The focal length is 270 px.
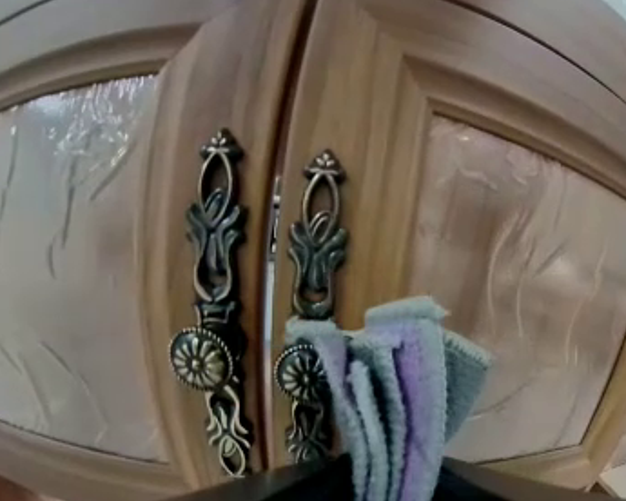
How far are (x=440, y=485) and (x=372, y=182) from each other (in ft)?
0.345

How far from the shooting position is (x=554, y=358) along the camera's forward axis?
0.355 ft

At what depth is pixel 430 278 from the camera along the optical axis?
0.109 m

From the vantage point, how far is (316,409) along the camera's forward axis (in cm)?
10.0

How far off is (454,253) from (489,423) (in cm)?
10.4

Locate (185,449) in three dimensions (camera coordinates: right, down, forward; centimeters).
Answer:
(-6.7, 8.9, 10.8)

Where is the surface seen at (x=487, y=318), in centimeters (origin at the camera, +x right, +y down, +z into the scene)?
(8.2, 2.9, 10.9)

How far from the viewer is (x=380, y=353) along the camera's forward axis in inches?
3.03

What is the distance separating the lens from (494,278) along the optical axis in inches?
4.24

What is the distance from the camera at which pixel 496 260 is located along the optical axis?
107 mm

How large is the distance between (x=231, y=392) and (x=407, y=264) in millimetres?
88

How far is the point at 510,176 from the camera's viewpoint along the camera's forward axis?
0.104 m

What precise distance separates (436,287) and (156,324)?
116mm

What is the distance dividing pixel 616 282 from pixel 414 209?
0.143 meters

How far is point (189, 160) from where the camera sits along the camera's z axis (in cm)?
9.9

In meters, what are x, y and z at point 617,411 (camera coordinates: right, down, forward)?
(0.223, 0.107, 0.098)

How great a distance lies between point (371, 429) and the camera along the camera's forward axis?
7.0 cm

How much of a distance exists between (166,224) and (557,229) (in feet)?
0.561
